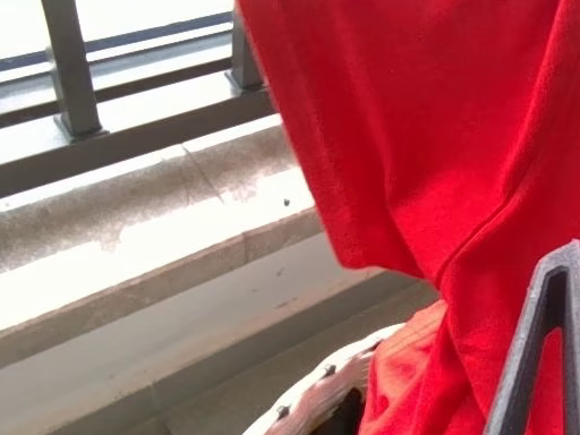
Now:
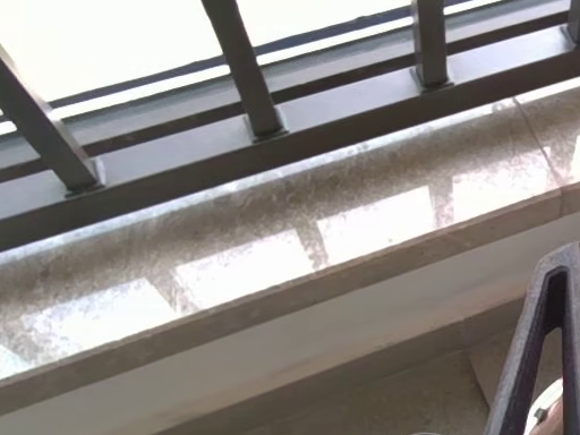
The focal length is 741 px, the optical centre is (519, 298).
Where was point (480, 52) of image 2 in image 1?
[136, 99]
